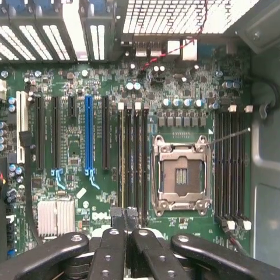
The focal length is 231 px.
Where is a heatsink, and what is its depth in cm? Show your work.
Location: (55, 217)
Endpoints: (38, 218), (74, 216)
Apparent size = √((74 - 38)² + (218 - 216)²) = 36 px
True size ≈ 4.6 cm
Depth = focal length · true size / apparent size = 231 · 4.6 / 36 = 29.5 cm
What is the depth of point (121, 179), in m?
0.292
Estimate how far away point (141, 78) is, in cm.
29.4
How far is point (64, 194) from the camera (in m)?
0.293
